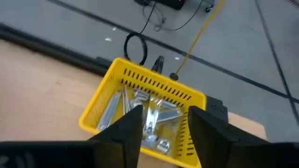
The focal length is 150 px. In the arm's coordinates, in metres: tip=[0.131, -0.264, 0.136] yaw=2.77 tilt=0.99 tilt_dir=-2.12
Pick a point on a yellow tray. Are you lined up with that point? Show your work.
Yellow tray: pixel (101, 112)
Going straight down, the gripper lands at: (133, 148)
Offset right in the picture ≈ -0.052 m
Offset up in the picture ≈ 0.042 m
Picture right, in the arm's axes = (cos(yaw), sin(yaw)) = (cos(2.77), sin(2.77)) = (-0.932, 0.363)
Picture up, in the arm's axes = (-sin(yaw), cos(yaw)) = (-0.363, -0.932)
Move = offset right · picture right + offset up · picture up = -0.052 · (-0.932, 0.363) + 0.042 · (-0.363, -0.932) = (0.033, -0.058) m
Target = tip + move = (0.131, -0.264) + (0.033, -0.058) = (0.164, -0.322) m
Distance to move = √(0.033² + (-0.058)²) = 0.067 m
Lined up (within 0.02 m)? 0.067 ≥ 0.02, so no
